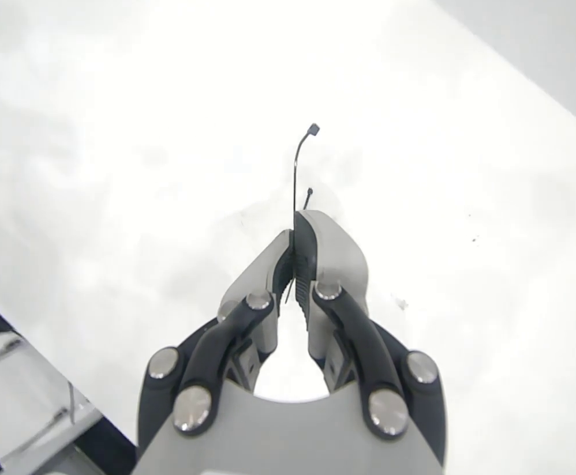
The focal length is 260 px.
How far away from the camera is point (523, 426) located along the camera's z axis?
22.8 centimetres

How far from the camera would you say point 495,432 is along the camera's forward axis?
0.236 m

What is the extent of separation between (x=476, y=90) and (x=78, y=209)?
398mm

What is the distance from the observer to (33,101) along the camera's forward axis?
0.275 meters

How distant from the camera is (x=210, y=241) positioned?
0.868 ft

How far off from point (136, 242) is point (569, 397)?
424 mm

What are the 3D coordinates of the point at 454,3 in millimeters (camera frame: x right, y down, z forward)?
(116, -163, 170)

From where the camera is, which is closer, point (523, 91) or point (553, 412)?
point (523, 91)

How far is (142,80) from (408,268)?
0.301m

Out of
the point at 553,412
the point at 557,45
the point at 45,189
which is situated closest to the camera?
the point at 557,45

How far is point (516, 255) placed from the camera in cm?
19.7

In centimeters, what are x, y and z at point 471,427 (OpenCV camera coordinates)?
(16.9, 17.4, 24.1)

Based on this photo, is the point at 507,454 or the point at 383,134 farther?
the point at 507,454

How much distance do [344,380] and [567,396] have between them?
0.268m

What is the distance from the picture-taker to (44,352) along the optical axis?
1.193 feet

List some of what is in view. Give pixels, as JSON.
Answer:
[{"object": "zip tie", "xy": [314, 129]}]

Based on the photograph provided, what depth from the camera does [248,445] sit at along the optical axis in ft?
0.185

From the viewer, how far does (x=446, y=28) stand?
0.174 meters
